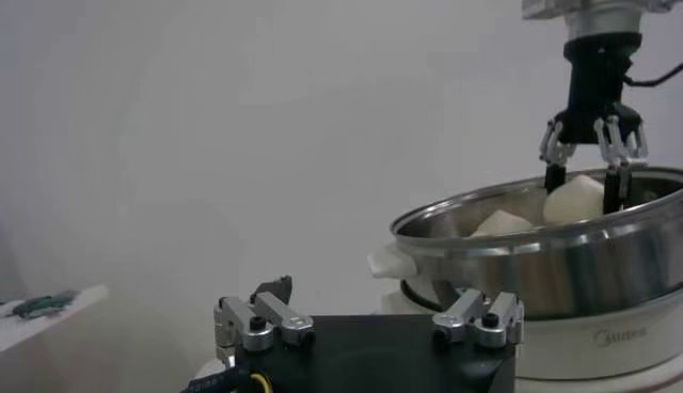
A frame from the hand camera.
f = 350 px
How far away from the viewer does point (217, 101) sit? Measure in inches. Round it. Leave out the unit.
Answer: 27
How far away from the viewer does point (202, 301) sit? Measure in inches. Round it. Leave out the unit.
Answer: 28
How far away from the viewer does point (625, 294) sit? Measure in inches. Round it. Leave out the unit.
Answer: 11
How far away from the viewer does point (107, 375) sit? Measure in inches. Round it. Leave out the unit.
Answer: 28
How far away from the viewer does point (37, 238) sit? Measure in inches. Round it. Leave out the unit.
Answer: 27
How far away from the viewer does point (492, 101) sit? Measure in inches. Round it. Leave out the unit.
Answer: 27
